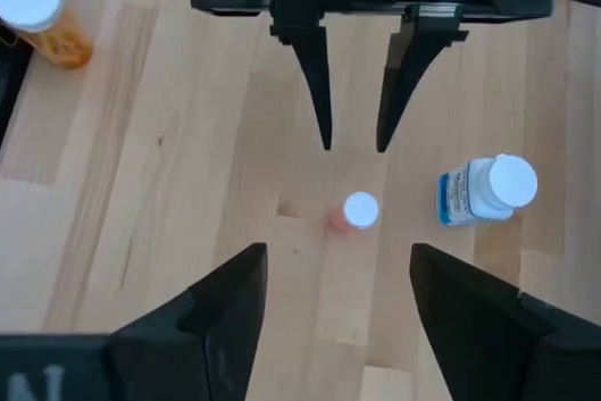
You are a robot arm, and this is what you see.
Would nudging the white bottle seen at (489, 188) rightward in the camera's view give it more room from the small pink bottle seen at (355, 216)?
yes

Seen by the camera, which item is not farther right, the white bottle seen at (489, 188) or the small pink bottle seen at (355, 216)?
the small pink bottle

